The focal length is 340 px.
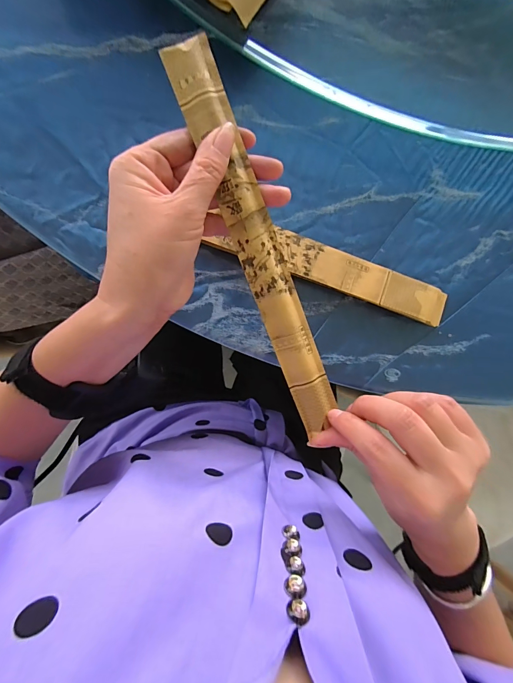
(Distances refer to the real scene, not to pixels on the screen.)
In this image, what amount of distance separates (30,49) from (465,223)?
1.317ft

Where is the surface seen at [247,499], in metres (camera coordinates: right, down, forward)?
(-0.006, 0.111, 0.243)

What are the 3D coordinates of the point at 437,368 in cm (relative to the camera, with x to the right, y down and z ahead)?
(16.7, 2.5, 31.7)

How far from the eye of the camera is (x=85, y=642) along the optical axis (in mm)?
142

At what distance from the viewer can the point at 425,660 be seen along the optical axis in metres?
0.17

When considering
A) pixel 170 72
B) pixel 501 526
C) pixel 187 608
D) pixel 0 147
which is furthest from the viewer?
pixel 501 526

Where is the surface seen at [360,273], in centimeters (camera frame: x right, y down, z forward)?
(8.9, -5.8, 29.4)

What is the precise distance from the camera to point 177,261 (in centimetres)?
19.9

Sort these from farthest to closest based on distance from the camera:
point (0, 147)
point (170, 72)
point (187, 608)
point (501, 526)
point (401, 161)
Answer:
point (501, 526) > point (401, 161) > point (0, 147) > point (170, 72) > point (187, 608)

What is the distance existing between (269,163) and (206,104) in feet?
0.16

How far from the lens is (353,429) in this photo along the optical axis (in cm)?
21.6

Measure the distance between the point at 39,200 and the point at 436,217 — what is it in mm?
343

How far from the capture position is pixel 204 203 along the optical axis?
0.20 m

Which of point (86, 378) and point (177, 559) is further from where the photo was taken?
point (86, 378)

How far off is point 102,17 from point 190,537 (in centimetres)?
40.1

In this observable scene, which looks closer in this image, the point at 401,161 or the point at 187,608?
the point at 187,608

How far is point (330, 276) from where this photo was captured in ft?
0.95

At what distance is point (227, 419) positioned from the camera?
0.41 metres

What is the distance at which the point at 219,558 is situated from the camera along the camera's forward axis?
0.620 ft

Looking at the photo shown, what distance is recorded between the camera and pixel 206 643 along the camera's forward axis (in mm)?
156

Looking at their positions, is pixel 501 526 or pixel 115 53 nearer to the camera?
pixel 115 53

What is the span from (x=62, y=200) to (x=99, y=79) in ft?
0.35

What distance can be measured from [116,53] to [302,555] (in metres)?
0.40
